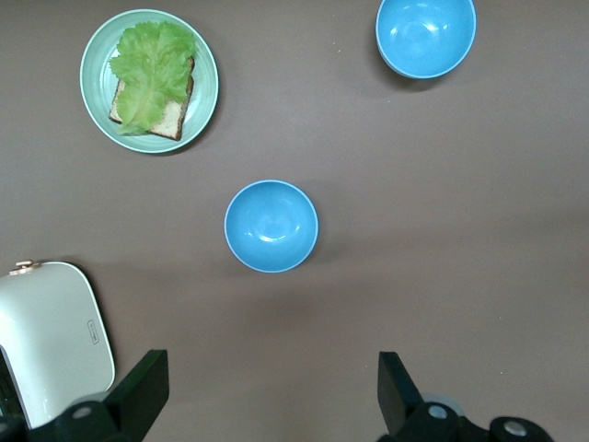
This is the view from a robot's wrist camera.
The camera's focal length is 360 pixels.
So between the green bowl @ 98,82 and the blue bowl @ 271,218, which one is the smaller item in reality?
The blue bowl.
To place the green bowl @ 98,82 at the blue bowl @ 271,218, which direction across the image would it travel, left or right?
Right.
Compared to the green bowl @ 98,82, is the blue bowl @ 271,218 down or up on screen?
Down.
